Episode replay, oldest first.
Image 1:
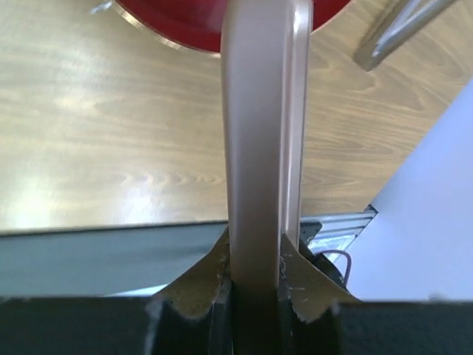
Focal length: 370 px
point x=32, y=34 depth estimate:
24.2 centimeters
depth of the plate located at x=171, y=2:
27.0 centimeters
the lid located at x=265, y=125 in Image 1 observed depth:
7.0 centimeters
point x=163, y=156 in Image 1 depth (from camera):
37.0 centimeters
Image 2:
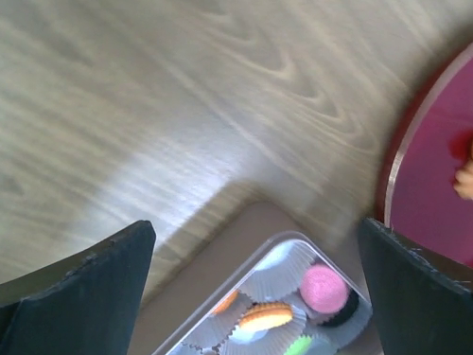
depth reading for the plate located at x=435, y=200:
35.9 centimeters
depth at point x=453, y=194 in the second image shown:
36.5 centimeters
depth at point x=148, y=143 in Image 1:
34.9 centimeters
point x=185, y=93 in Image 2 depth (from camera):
24.9 centimeters
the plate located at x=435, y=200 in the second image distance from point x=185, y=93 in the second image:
27.3 centimeters
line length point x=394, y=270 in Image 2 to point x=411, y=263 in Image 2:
1.3 centimeters
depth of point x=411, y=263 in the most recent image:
9.3 centimeters
